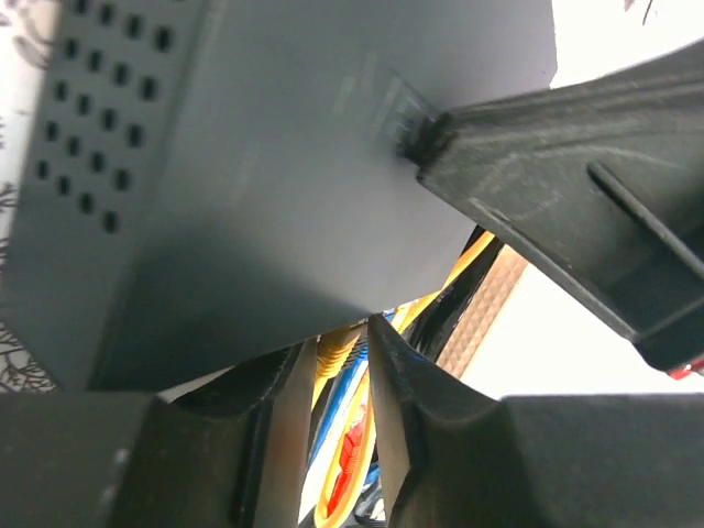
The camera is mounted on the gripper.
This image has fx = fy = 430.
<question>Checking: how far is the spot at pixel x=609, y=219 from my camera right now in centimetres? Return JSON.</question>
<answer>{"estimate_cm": 10.1}</answer>
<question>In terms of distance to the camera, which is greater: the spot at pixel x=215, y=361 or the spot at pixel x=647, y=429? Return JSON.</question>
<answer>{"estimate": "spot at pixel x=215, y=361"}</answer>
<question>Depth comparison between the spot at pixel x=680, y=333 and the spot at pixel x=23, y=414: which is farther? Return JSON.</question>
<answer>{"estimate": "spot at pixel x=680, y=333"}</answer>
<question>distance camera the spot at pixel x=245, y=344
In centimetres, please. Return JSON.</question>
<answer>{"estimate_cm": 7.5}</answer>
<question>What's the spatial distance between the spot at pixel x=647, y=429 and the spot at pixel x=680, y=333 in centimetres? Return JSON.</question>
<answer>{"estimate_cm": 10.0}</answer>
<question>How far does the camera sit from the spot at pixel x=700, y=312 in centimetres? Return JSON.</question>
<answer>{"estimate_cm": 10.7}</answer>
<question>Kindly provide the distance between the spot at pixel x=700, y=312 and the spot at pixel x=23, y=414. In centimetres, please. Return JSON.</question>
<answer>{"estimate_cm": 13.6}</answer>
